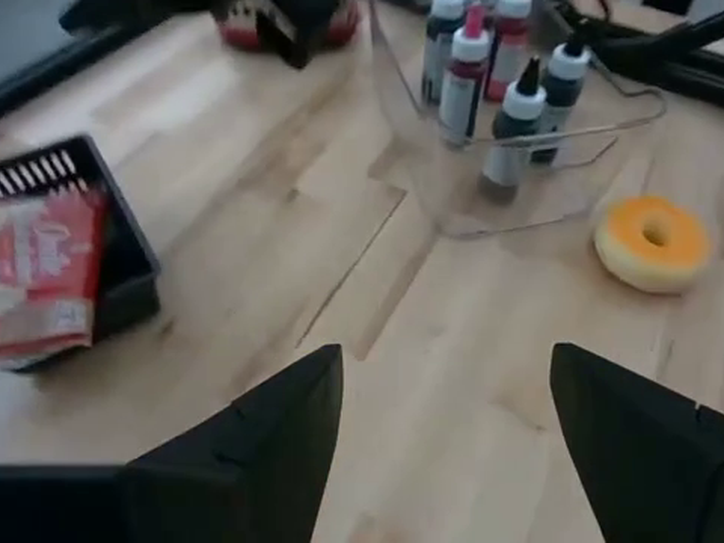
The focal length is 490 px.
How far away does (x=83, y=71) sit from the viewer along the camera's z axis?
0.512 meters

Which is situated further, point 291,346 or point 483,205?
point 483,205

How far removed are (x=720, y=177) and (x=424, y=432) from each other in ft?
1.217

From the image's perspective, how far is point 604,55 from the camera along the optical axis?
50.7 cm

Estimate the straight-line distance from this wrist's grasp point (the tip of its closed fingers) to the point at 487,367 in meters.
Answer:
0.224

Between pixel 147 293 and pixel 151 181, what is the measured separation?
14.2 cm

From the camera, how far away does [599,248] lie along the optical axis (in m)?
0.361

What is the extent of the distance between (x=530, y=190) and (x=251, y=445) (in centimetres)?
39.6

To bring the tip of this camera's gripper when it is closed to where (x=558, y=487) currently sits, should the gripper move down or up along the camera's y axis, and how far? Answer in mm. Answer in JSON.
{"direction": "down", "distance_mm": 106}

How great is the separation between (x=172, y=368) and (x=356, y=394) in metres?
0.119

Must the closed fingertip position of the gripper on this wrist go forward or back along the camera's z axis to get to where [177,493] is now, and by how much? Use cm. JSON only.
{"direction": "back", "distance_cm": 6.5}

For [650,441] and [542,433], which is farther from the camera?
[542,433]

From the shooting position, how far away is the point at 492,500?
27.1cm

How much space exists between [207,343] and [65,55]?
361mm

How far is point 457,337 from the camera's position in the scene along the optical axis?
333 mm

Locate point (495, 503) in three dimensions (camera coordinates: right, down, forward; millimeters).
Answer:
(76, 132, 270)

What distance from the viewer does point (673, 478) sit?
0.063 metres

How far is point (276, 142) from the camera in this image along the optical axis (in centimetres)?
45.1

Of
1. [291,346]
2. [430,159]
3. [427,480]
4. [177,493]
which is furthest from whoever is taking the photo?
[430,159]

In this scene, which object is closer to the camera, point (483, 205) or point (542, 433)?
point (542, 433)

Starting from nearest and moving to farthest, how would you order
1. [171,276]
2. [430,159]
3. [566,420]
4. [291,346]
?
[566,420], [291,346], [171,276], [430,159]

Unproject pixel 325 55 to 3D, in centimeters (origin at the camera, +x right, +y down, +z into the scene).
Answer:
(-3.9, -23.3, 53.3)

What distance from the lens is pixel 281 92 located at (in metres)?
0.494

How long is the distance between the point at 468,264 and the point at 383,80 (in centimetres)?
20.0

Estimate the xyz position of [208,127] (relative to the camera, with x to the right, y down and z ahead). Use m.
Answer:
(-0.139, -0.132, 0.463)

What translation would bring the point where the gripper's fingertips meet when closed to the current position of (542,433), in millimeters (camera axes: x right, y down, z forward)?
(91, 80, 184)

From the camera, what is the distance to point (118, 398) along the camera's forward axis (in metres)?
0.313
